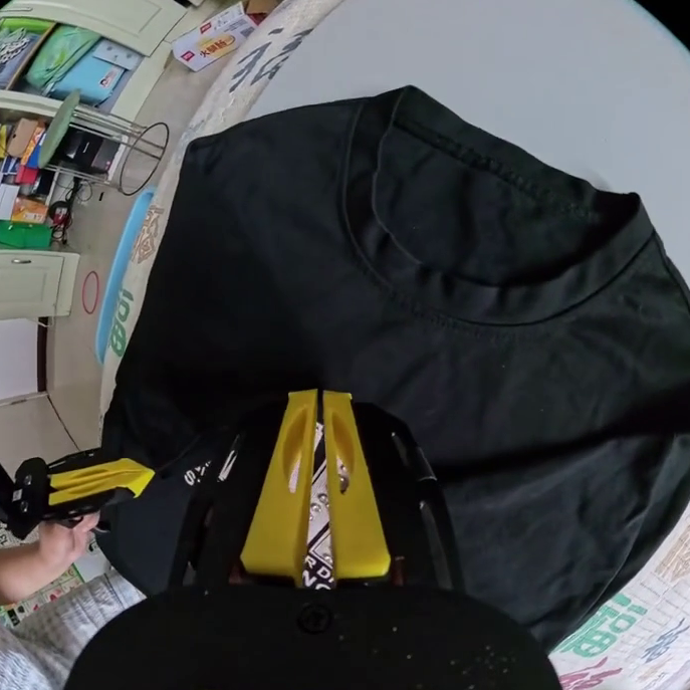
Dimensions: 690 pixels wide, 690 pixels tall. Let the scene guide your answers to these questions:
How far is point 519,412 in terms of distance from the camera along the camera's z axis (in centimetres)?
19.3

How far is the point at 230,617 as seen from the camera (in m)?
0.03

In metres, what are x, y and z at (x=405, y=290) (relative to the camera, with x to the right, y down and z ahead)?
(0.048, -0.045, 0.228)

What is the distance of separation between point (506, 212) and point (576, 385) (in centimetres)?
14.1

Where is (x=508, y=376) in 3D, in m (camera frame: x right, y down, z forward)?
(0.125, 0.019, 0.198)

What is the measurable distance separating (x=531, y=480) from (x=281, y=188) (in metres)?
0.35

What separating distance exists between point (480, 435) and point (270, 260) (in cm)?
24.4

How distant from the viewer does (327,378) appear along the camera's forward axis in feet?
0.82

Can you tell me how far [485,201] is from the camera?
204 millimetres

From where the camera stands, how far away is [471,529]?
0.20m

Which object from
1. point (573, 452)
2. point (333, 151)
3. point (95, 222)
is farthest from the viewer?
point (95, 222)

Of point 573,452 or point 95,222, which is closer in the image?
point 573,452

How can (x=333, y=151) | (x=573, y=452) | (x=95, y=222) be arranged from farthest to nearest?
(x=95, y=222) → (x=333, y=151) → (x=573, y=452)

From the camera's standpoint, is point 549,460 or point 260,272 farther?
point 260,272

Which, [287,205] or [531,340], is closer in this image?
[531,340]

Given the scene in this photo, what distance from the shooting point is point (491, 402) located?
20.2 cm

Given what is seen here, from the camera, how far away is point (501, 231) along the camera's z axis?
0.654 ft

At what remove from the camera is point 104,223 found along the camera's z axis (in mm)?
1666

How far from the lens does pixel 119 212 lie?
1.59 m

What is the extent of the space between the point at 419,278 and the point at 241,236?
0.611 feet

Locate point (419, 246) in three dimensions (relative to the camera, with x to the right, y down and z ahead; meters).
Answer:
(0.060, -0.081, 0.224)

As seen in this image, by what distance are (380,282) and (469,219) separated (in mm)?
90

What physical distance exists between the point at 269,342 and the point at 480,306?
0.19m
